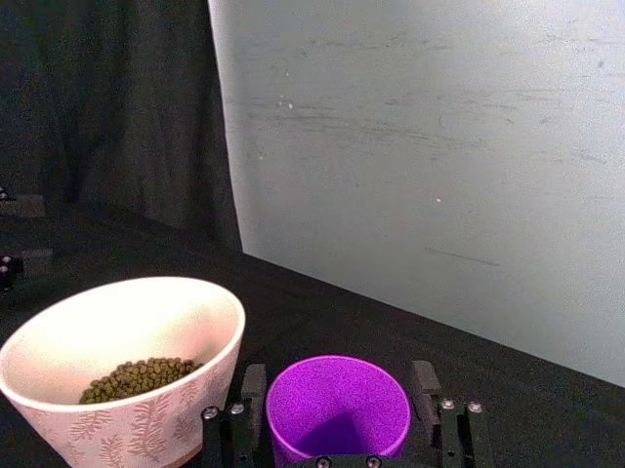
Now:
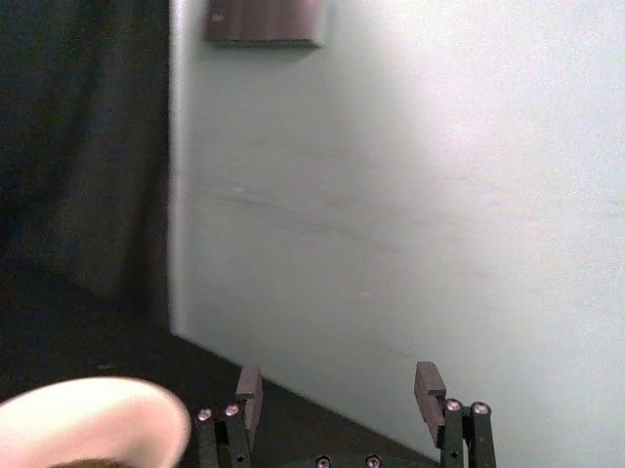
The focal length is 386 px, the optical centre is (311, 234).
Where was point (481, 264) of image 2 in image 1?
[586, 145]
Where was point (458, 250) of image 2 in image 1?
[554, 131]
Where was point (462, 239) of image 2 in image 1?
[559, 117]
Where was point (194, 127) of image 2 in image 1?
[236, 45]
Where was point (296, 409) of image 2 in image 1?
[372, 313]
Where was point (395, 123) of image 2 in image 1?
out of view
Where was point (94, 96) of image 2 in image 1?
[130, 25]
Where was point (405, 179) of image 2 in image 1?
[481, 55]
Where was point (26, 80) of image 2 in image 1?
[62, 16]
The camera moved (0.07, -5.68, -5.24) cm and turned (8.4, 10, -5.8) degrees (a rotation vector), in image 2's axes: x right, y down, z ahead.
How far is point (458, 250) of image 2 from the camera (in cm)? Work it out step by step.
Same point in image 1: (554, 131)
Lens distortion: small
Corrected for the turn = (554, 131) rotated by (-8.4, -10, 5.8) degrees = (470, 215)
Shift in y = 215 - 250 = -35 px
Pixels from centre = 215 - 234 = -19 px
Depth = (focal length · move down - pixels from centre · move ahead) / shift = (386 · (-5.68) - (-19) · (-5.24)) / (-35) = (-2192.48 - 99.56) / (-35) = -2292.04 / (-35) = 65.5 cm
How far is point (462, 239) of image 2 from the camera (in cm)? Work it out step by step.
Same point in image 1: (559, 117)
Lens distortion: small
Corrected for the turn = (559, 117) rotated by (-8.4, -10, 5.8) degrees = (474, 203)
Shift in y = 203 - 239 = -36 px
Pixels from centre = 203 - 234 = -31 px
Depth = (focal length · move down - pixels from centre · move ahead) / shift = (386 · (-5.68) - (-31) · (-5.24)) / (-36) = (-2192.48 - 162.44) / (-36) = -2354.92 / (-36) = 65.4 cm
